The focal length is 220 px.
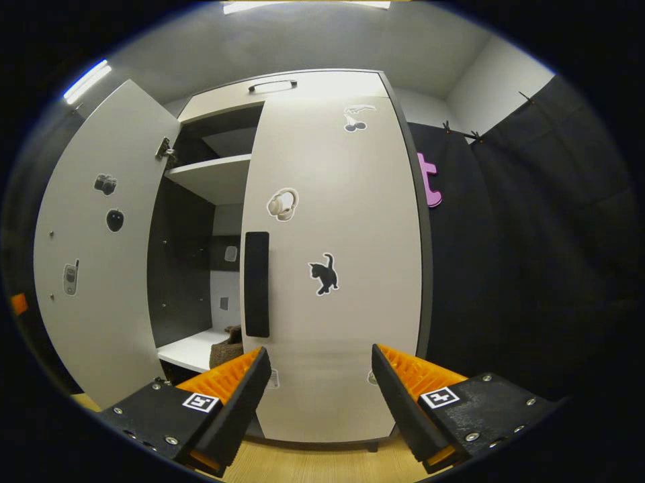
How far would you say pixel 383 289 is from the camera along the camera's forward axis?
265 mm

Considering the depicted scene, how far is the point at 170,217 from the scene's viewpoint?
0.41 m

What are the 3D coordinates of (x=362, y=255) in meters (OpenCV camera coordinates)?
(0.052, 0.021, 0.274)

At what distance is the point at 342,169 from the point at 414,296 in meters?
0.23

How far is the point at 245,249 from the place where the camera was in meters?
0.25

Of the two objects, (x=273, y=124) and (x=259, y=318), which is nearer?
(x=259, y=318)

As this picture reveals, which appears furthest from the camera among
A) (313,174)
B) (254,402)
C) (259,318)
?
(313,174)

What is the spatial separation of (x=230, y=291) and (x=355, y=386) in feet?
1.56

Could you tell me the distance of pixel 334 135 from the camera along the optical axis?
0.31 meters

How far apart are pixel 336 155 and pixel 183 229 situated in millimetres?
421

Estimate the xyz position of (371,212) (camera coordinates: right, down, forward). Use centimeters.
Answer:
(6.6, -4.4, 28.3)

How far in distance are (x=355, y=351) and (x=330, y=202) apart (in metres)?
0.23

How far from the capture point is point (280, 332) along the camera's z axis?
0.856ft

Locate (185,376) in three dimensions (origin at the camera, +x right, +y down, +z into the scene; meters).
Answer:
(-0.348, 0.387, 0.351)

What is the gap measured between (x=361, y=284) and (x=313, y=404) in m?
0.23

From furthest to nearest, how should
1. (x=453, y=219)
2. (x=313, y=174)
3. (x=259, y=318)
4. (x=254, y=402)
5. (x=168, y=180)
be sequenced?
(x=453, y=219), (x=168, y=180), (x=313, y=174), (x=259, y=318), (x=254, y=402)

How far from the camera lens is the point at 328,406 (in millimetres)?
235

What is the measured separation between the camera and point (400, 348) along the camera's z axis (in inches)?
9.83

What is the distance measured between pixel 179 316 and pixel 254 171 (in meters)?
0.44

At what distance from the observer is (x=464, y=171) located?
75.0 cm

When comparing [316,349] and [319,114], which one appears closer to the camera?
[316,349]

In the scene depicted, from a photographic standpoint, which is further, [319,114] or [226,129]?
[226,129]

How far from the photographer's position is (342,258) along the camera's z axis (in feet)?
0.90
